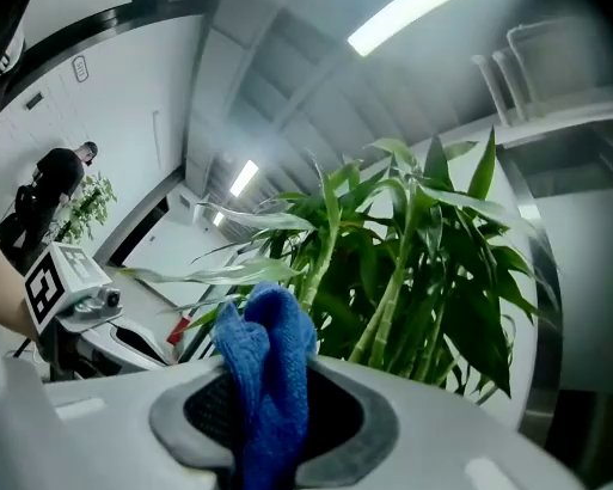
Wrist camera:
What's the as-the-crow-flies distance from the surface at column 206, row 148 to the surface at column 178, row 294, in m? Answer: 4.10 m.
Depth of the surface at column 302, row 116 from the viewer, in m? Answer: 1.97 m.
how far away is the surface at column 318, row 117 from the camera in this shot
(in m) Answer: 1.90 m.
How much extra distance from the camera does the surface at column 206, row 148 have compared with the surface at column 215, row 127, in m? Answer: 0.46 m.
